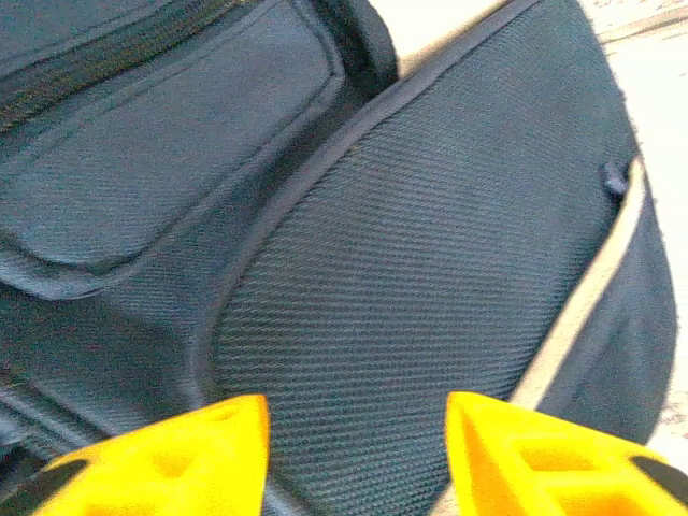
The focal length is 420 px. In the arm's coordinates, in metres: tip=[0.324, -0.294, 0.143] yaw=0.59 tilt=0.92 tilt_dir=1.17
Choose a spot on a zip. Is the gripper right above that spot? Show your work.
Zip: pixel (37, 86)
Spot straight below the gripper: (305, 400)
Offset right in the picture: about -0.049 m
Offset up in the picture: about 0.074 m
Picture right, in the arm's axes = (cos(yaw), sin(yaw)) = (cos(0.59), sin(0.59)) = (0.831, 0.556)
Picture up, in the arm's axes = (-sin(yaw), cos(yaw)) = (-0.556, 0.831)
Move = offset right * picture right + offset up * picture up = -0.049 * (0.831, 0.556) + 0.074 * (-0.556, 0.831) = (-0.082, 0.034) m
Target = tip + move = (0.324, -0.294) + (-0.082, 0.034) = (0.242, -0.260) m
Distance to move = sqrt((-0.082)^2 + 0.034^2) = 0.089 m
Lined up (within 0.02 m)? 0.089 >= 0.02, so no
